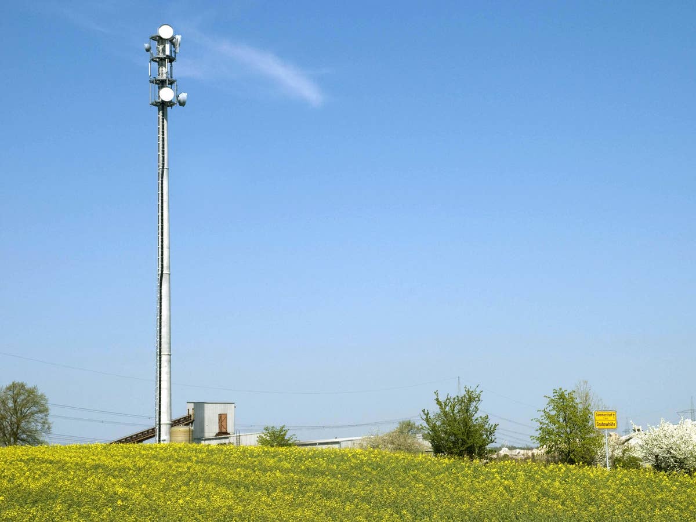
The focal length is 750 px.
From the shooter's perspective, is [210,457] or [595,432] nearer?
[210,457]

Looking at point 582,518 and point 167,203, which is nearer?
point 582,518

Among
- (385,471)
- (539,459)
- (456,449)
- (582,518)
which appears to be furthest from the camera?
(539,459)

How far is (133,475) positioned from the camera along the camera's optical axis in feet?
68.3

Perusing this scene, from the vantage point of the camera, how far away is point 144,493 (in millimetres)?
18078

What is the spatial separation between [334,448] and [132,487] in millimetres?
16234

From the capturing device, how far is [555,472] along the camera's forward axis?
25016 millimetres

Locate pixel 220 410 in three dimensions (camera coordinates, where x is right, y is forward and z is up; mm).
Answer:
(-8384, 49344, -9791)

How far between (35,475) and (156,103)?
79.9 feet

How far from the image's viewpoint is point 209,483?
20.0 metres

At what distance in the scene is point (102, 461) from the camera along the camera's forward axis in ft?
76.7

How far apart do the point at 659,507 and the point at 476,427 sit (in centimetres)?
1744

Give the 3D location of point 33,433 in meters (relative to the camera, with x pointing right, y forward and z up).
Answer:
(-25.87, 61.88, -14.18)

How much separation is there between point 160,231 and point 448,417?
17.3m

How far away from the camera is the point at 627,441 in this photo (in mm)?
51906

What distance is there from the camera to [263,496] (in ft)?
59.6

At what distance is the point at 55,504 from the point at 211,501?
132 inches

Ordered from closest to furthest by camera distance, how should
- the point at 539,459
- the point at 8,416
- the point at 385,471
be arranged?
the point at 385,471, the point at 539,459, the point at 8,416

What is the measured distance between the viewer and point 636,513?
17.8 m

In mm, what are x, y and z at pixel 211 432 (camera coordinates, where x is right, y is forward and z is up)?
(-8710, 48000, -10966)

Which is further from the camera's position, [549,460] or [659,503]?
[549,460]

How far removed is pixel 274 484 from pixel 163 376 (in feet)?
60.3

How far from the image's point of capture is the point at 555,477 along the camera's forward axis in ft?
78.1
